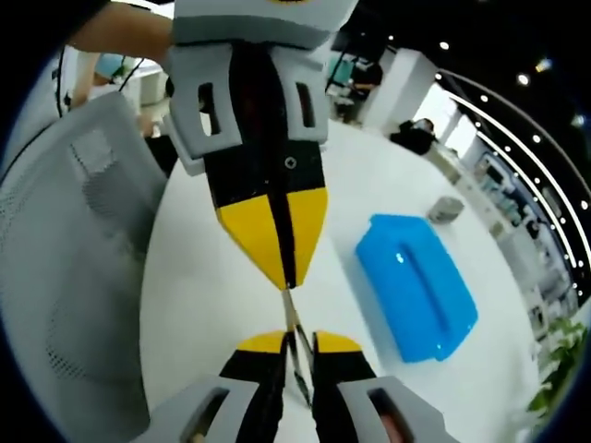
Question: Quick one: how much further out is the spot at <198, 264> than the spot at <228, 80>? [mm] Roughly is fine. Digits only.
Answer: 100

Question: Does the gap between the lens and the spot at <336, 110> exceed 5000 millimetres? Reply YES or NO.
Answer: NO

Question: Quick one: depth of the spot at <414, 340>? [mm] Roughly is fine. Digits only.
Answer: 145

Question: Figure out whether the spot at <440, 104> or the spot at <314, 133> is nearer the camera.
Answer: spot at <314, 133>

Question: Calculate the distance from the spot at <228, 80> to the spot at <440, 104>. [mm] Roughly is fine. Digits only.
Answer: 5838

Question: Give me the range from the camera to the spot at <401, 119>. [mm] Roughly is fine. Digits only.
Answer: 3101

